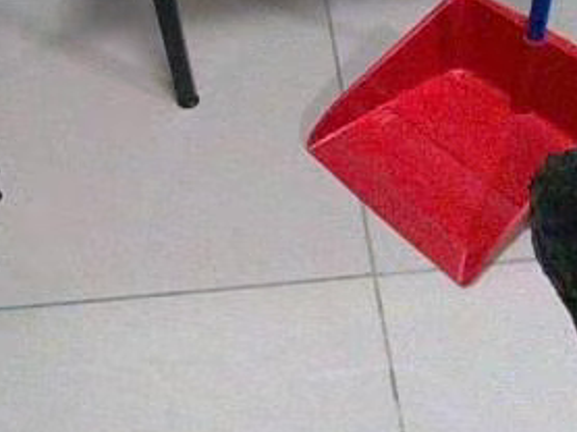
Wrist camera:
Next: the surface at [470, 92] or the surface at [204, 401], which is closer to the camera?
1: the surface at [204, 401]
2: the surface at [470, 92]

1

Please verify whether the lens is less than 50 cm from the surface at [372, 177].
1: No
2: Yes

1

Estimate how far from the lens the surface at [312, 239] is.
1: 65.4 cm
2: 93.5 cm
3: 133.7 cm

2

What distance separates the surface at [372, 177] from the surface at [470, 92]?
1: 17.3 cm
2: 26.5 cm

1

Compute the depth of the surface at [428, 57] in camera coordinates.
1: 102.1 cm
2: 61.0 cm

1

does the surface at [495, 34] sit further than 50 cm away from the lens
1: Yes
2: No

1

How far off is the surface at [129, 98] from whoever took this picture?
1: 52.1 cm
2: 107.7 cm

2

